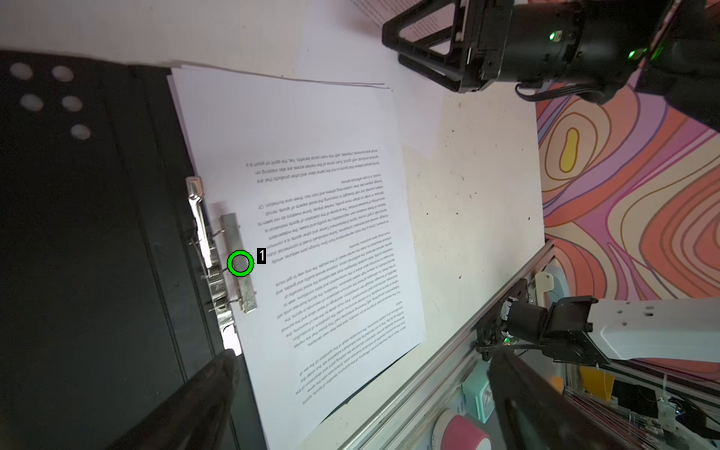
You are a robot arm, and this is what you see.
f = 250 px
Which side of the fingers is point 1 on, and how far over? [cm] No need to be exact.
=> left 9 centimetres
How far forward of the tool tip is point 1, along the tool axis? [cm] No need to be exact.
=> 9 centimetres
